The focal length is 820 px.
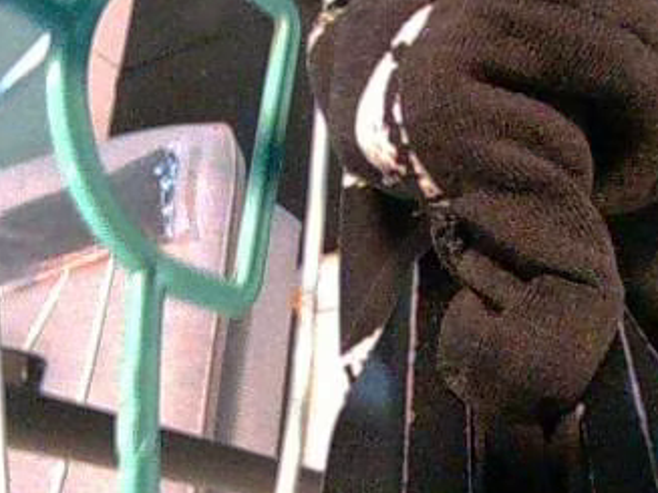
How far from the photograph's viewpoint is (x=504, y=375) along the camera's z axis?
2.81 inches

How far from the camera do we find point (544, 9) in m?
0.076

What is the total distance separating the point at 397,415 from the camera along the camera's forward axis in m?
0.072

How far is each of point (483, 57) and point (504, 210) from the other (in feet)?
0.048

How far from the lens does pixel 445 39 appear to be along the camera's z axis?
7.6 cm

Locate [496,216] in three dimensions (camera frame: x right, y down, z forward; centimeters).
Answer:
(1.5, -0.3, 7.2)

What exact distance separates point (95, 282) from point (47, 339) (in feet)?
0.192

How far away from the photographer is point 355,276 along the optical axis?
0.112 metres

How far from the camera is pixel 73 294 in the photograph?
2.439ft

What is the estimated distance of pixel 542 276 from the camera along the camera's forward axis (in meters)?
0.072

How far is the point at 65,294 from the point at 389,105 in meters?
0.710

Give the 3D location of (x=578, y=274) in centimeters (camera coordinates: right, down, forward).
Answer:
(2.2, 0.3, 7.1)

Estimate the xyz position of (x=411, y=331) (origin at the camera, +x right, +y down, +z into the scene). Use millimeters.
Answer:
(8, 8, 77)

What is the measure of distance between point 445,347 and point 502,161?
0.057ft

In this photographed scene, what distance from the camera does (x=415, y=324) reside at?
7.7 centimetres

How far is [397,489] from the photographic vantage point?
0.068 m

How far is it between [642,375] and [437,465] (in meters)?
0.021
